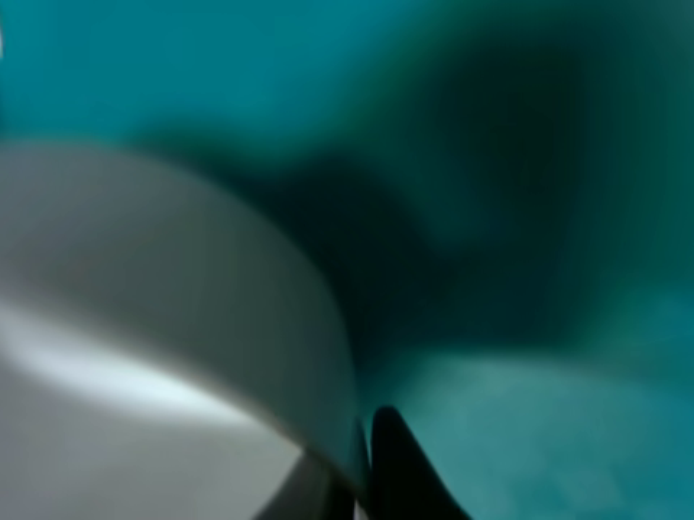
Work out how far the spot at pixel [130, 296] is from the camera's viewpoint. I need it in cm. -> 11.7 cm
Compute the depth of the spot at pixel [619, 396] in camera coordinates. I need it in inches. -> 3.8 in
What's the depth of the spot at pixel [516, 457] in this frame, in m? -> 0.112 m
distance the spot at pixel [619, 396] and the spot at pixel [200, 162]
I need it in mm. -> 112 mm
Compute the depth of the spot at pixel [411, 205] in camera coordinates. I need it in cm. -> 10.0 cm
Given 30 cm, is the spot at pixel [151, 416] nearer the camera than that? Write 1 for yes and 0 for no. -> 1
